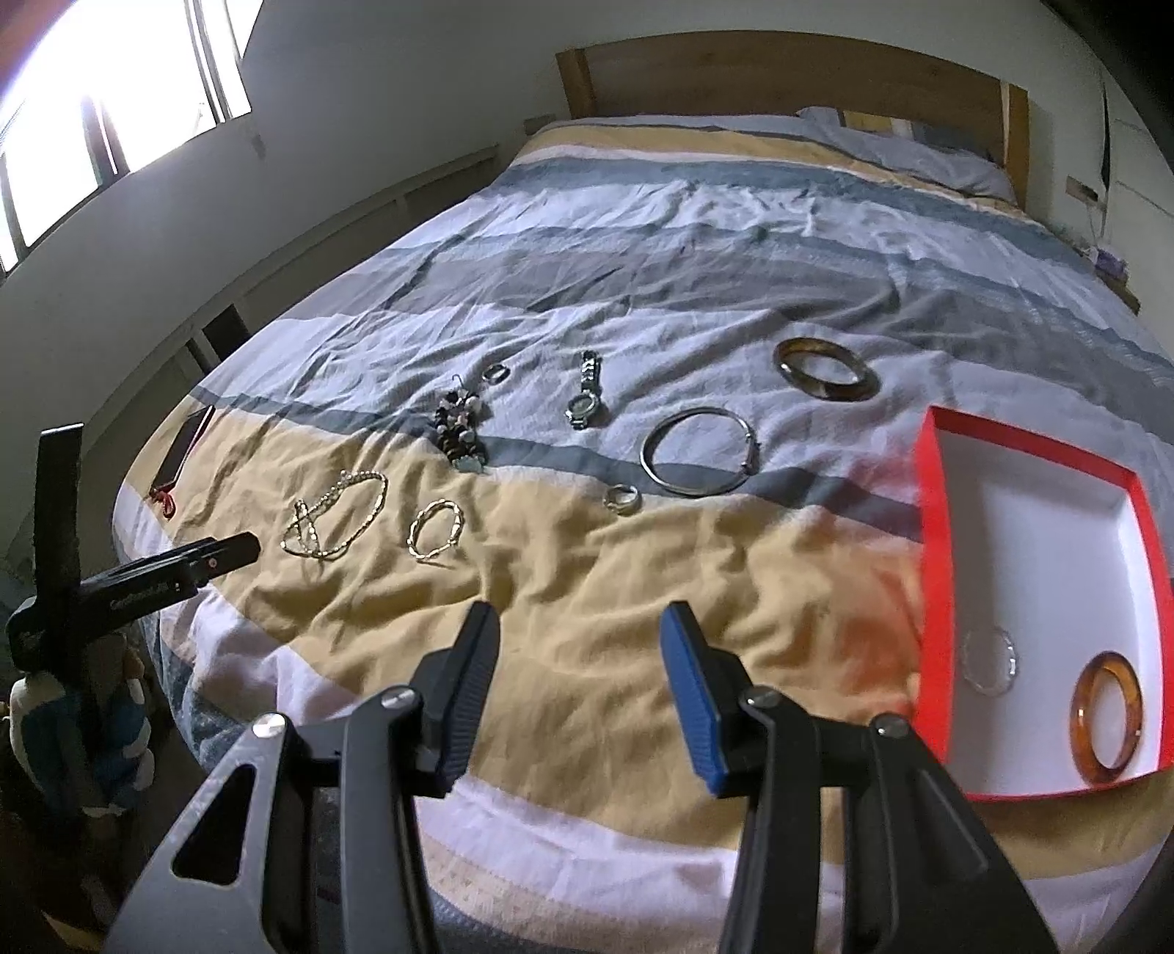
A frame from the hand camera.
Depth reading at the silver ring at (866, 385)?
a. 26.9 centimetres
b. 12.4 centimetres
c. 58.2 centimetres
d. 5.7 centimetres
a.

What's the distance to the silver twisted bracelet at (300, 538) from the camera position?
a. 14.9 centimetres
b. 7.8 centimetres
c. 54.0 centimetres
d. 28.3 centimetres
d.

